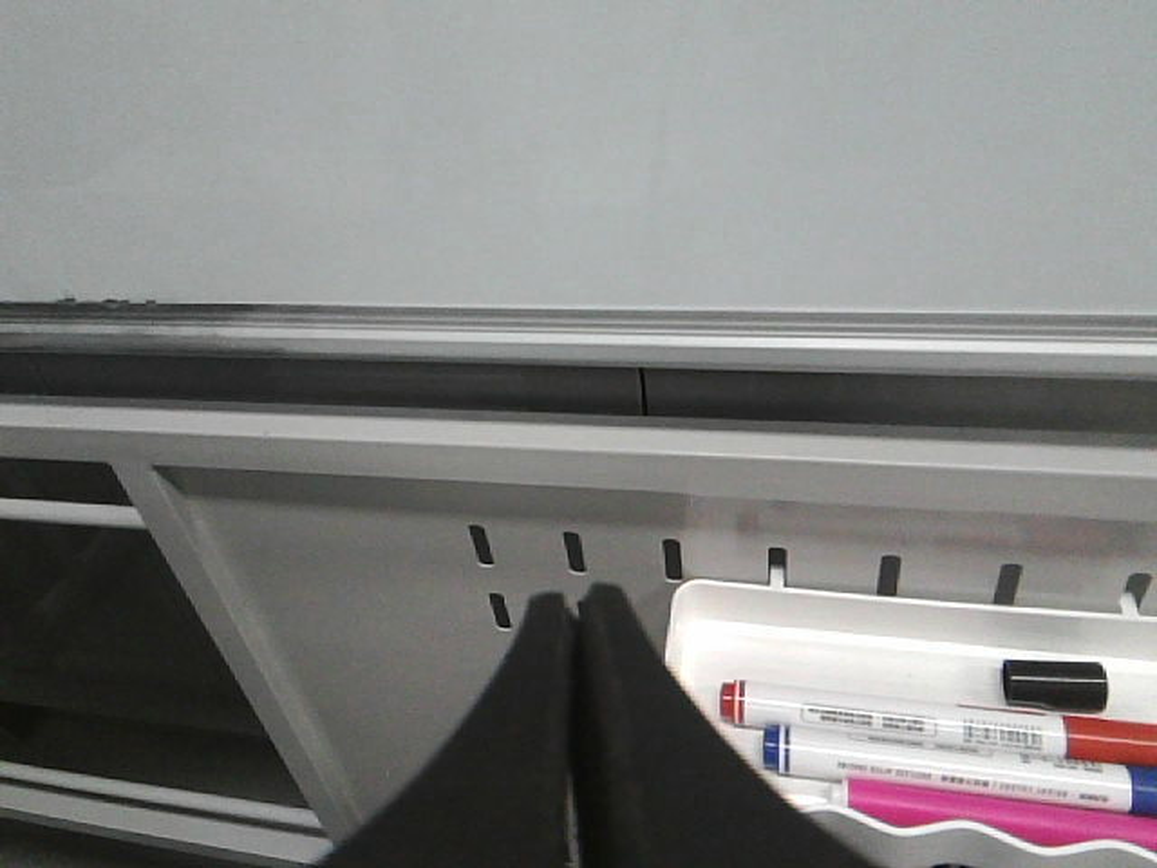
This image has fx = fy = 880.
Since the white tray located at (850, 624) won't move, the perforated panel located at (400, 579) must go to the right in the image to meet it.
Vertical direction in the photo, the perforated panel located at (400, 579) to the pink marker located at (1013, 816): down.
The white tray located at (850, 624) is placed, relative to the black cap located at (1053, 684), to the left in this shot.
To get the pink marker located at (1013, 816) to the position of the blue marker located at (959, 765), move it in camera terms 1.1 centimetres left, 1.0 centimetres up and 1.4 centimetres forward.
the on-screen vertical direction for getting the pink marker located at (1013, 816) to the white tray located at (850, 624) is up
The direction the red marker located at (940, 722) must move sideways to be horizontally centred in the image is left.
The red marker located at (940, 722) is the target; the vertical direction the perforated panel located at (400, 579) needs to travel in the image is down.
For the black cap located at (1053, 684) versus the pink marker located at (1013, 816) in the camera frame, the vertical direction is up.
